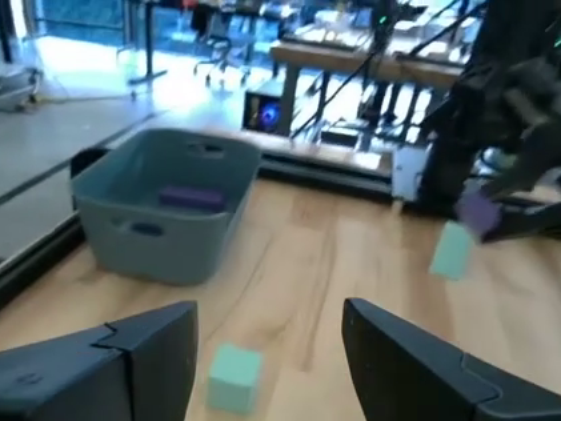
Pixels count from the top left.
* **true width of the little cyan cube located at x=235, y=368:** 31 millimeters
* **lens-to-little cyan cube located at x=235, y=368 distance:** 278 millimeters
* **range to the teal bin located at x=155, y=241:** 359 millimeters
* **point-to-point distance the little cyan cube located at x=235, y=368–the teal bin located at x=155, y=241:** 132 millimeters
